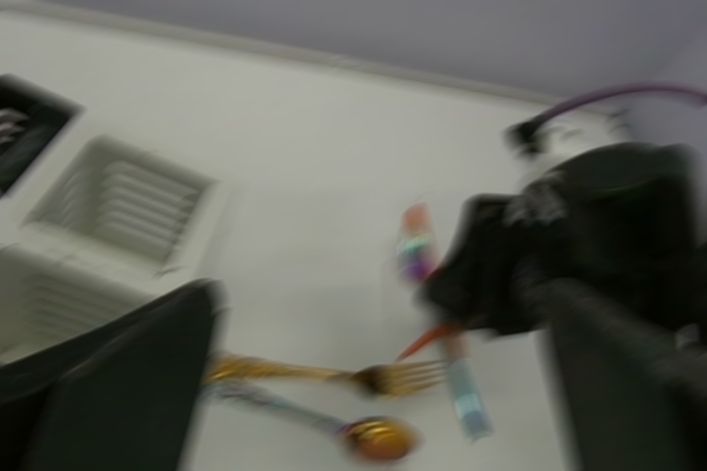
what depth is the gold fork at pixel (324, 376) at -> Around 0.468 m.
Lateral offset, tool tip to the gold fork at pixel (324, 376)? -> Looks like 0.055 m left.
